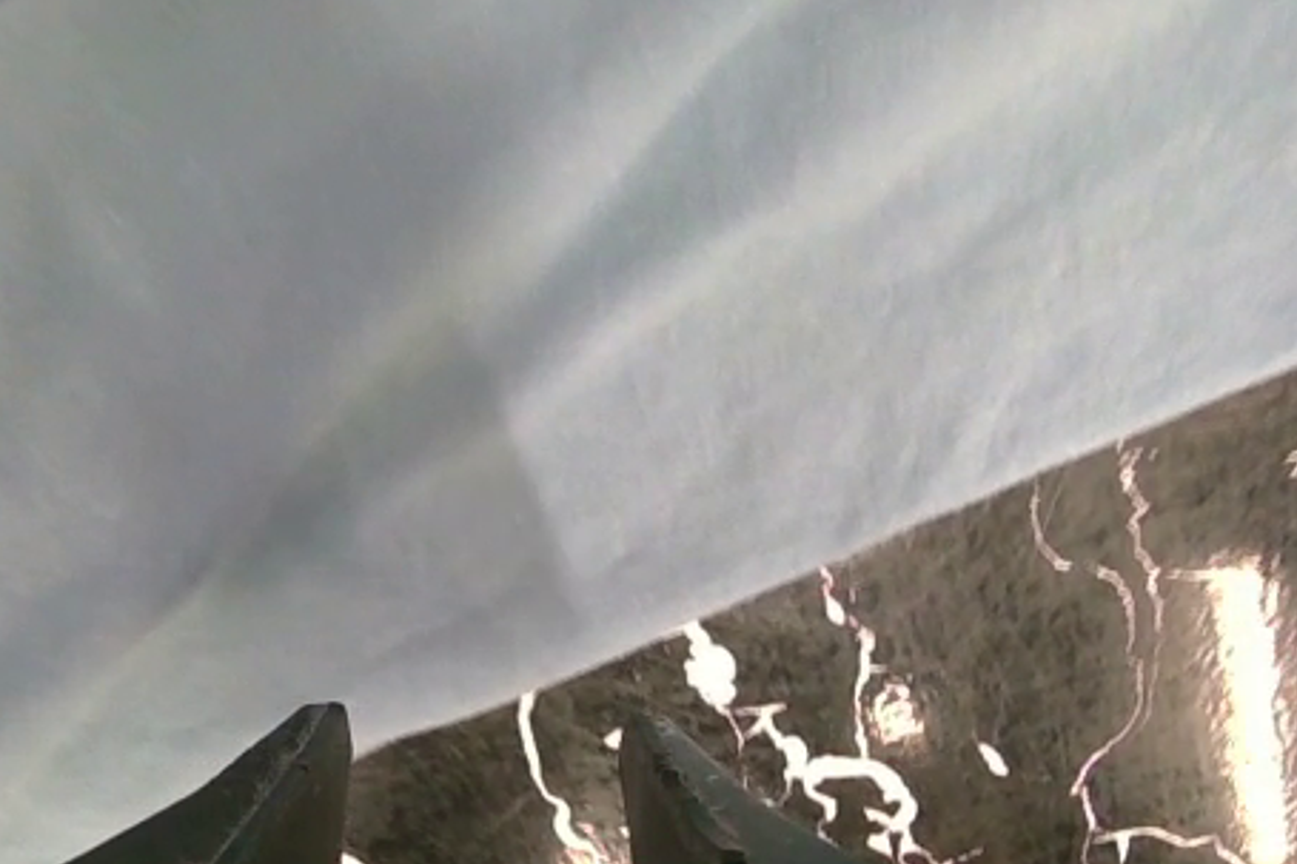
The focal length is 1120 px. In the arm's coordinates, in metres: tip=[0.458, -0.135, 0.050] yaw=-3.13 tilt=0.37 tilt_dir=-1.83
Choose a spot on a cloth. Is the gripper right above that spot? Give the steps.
Cloth: pixel (155, 323)
Where the gripper would land: (464, 607)
Gap right in the image: about -0.042 m
Gap up in the image: about 0.047 m
Image right, in the arm's axes = (cos(yaw), sin(yaw)) = (cos(-3.13), sin(-3.13)) = (-1.000, -0.012)
Image up, in the arm's axes = (-sin(yaw), cos(yaw)) = (0.012, -1.000)
Move = gap right * image right + gap up * image up = -0.042 * (-1.000, -0.012) + 0.047 * (0.012, -1.000) = (0.043, -0.046) m
New position = tip + move = (0.458, -0.135) + (0.043, -0.046) = (0.501, -0.181) m
Distance to move = sqrt(0.043^2 + (-0.046)^2) = 0.063 m
Lined up (within 0.02 m)? 0.063 >= 0.02, so no
